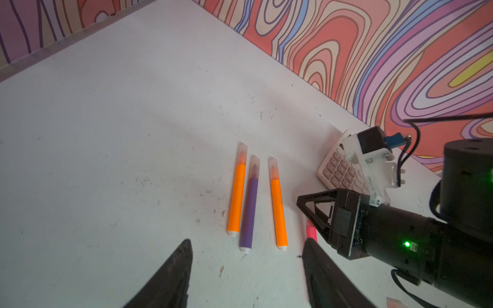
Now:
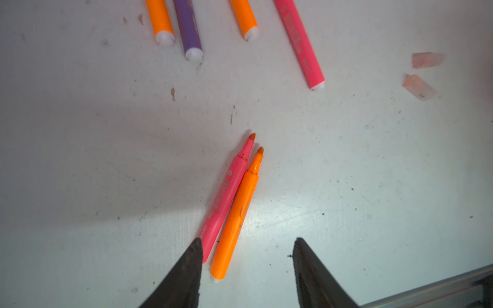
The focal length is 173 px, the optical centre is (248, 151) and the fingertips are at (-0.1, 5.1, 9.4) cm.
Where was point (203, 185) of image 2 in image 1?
out of view
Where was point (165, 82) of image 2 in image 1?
[219, 260]
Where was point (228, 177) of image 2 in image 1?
out of view
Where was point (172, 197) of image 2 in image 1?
out of view
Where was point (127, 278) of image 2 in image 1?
out of view
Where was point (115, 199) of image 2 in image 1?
out of view
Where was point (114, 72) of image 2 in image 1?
[193, 241]
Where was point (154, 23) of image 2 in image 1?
[231, 223]
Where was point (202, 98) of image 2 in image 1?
[239, 282]
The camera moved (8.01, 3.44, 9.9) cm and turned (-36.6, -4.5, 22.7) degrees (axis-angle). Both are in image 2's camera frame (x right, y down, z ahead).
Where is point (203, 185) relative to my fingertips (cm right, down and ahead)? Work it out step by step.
Match in image 1: out of view, so can't triangulate
Depth by eye ≈ 16.3 cm
Right of the camera = (x - centre x) · depth / focal length = (203 - 248) · 16.3 / 173 = -4.2 cm
Down from the camera = (y - centre y) · depth / focal length = (185 - 151) · 16.3 / 173 = 3.2 cm
Offset = (right, down, depth) - fingertips = (-4.2, 3.2, 16.3) - (-0.1, 5.1, 9.4) = (-4.1, -1.9, 6.9) cm
Would closing now pinch that exact spot? no
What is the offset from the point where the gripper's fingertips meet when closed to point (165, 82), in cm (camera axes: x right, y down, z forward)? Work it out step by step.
Match in image 1: (219, 260)
Lens distortion: small
With the camera's turn undone = (219, 260) rotated by (36.6, 4.5, -22.7) degrees = (253, 140)
Parallax in x = 253 - 165 = 88 px
Pixels from centre = 253 - 248 = 5 px
Depth = (focal length · move right - pixels from centre · move ahead) / parallax = (173 · 8.01 - 5 · 9.9) / 88 = (1385.73 - 49.5) / 88 = 1336.23 / 88 = 15.2 cm
Right of the camera ≈ -7.3 cm
Down from the camera ≈ -5.7 cm
Offset = (right, down, depth) - fingertips = (-7.3, -5.7, 15.2) - (-0.1, 5.1, 9.4) = (-7.2, -10.8, 5.8) cm
Would closing now pinch that exact spot? no
